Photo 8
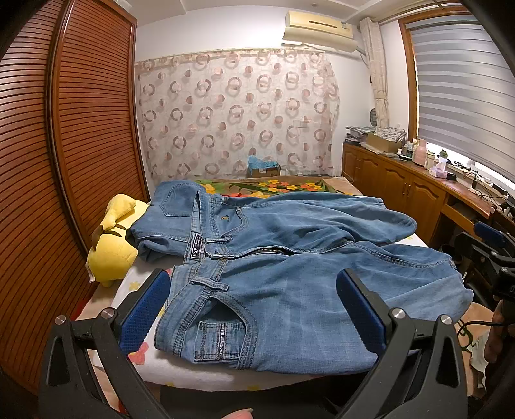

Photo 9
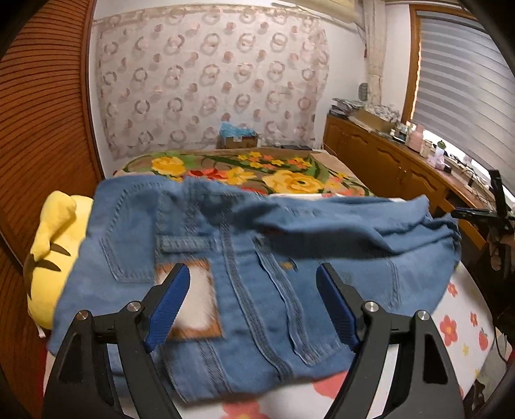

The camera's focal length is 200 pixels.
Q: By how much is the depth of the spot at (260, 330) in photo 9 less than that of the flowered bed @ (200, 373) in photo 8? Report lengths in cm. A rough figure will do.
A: 4 cm
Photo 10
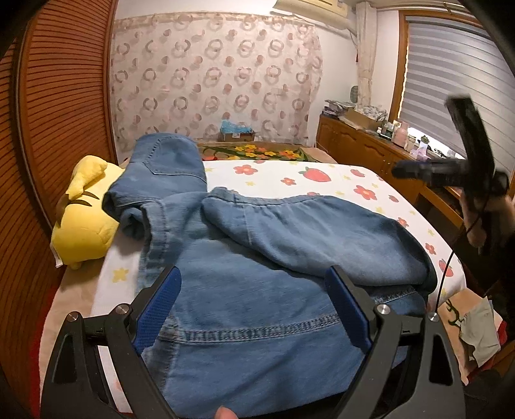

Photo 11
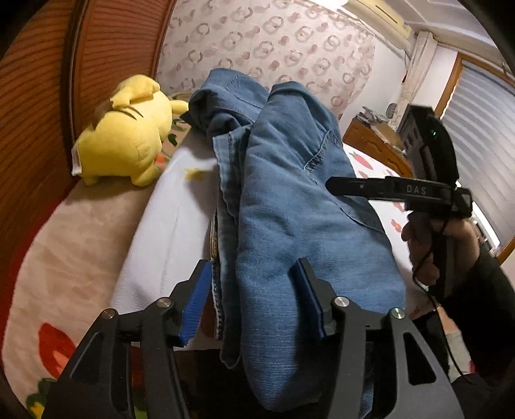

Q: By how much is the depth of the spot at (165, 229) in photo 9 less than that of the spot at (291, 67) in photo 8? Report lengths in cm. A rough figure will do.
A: 148 cm
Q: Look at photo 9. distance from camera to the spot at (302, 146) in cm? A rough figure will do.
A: about 200 cm
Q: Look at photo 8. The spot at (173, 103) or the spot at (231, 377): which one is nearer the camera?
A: the spot at (231, 377)
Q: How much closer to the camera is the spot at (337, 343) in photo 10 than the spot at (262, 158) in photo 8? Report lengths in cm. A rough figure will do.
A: 200 cm
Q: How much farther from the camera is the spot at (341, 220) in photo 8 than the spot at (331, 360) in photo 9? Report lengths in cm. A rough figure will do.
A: 28 cm
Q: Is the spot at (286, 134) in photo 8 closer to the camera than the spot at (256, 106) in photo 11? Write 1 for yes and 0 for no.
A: 0
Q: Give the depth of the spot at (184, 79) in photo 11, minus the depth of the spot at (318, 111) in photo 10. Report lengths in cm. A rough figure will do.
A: -43 cm
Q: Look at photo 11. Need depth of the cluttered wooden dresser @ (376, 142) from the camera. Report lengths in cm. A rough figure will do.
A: about 163 cm
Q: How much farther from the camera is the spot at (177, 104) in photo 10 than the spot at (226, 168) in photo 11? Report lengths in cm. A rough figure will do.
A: 149 cm
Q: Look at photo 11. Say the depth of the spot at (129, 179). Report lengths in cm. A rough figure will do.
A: about 44 cm
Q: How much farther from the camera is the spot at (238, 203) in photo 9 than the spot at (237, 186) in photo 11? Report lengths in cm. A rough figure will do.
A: 4 cm
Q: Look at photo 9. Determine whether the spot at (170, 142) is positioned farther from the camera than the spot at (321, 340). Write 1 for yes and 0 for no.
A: 1
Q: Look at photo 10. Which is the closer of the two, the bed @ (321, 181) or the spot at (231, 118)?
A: the bed @ (321, 181)
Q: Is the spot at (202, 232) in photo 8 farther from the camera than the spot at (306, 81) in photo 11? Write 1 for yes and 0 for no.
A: 0
